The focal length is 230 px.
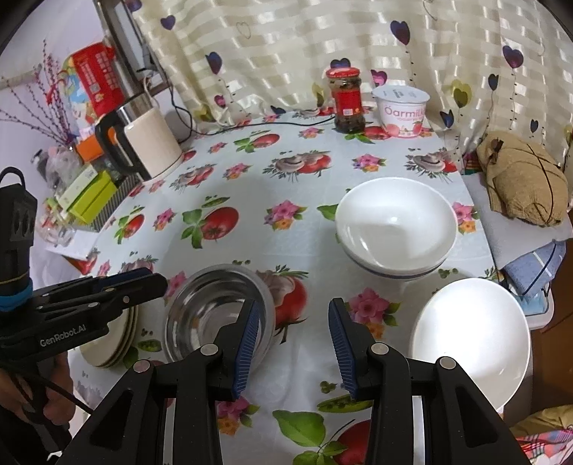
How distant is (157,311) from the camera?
26.7cm

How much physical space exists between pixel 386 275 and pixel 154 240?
0.377 metres

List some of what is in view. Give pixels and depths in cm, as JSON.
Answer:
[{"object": "shiny steel bowl", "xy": [216, 312], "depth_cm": 24.6}]

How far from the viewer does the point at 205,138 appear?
0.629m

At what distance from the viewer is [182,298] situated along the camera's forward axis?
8.88 inches

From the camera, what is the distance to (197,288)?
0.233 m

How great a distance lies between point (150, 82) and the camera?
55.8 centimetres

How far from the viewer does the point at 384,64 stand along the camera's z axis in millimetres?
397

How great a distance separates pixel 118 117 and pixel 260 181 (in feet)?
1.316

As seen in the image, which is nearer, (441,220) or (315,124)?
(441,220)

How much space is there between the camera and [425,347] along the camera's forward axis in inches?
5.07

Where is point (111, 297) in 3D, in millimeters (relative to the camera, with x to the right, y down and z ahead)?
(-110, 39, 111)

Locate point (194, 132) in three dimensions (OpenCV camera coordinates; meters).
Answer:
(-0.293, -0.322, 0.654)

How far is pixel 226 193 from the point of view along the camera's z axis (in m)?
0.389

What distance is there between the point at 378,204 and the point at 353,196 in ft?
0.092

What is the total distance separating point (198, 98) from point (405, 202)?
1.910ft

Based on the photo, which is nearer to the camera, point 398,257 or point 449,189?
point 398,257

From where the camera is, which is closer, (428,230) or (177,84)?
(428,230)
